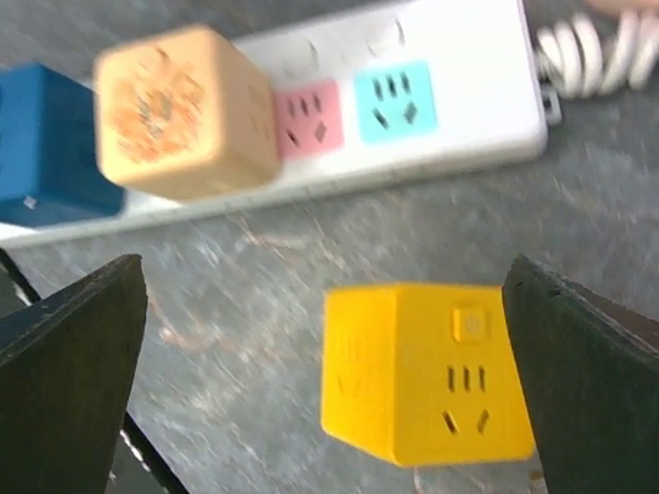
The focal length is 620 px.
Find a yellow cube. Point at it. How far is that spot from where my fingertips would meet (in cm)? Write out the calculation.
Where the fingertips would meet: at (324, 266), depth ≈ 15.0 cm
Yellow cube: at (429, 374), depth ≈ 20.5 cm
Ahead = object depth - fingertip depth = 20.5 - 15.0 = 5.5 cm
Right of the fingertips ≈ 3.4 cm
Down from the fingertips ≈ 4.2 cm
Total distance = sqrt(ahead^2 + right^2 + down^2) = sqrt(5.5^2 + 3.4^2 + 4.2^2) = 7.7 cm
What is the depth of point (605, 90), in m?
0.264
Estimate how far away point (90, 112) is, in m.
0.288
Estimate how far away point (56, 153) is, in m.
0.263
